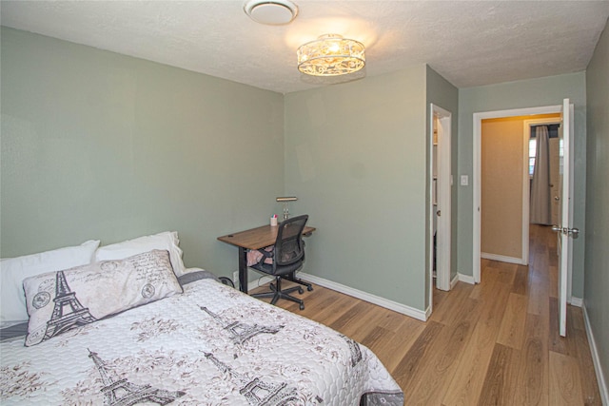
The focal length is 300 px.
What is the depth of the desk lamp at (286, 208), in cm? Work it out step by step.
Opposite edges: (286, 196), (286, 219)
Real size ≈ 30.4 cm
Size in the image = 219 - 196 = 23 px
Depth = focal length × real size / size in the image = 300 × 30.4 / 23 = 396.5 cm
